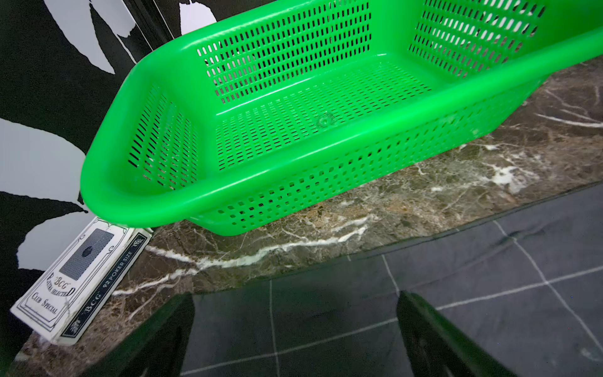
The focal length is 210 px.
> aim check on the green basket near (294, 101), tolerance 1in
no
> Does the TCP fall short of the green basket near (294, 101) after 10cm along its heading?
yes
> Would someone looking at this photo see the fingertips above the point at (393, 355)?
yes
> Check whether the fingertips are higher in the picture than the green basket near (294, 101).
no
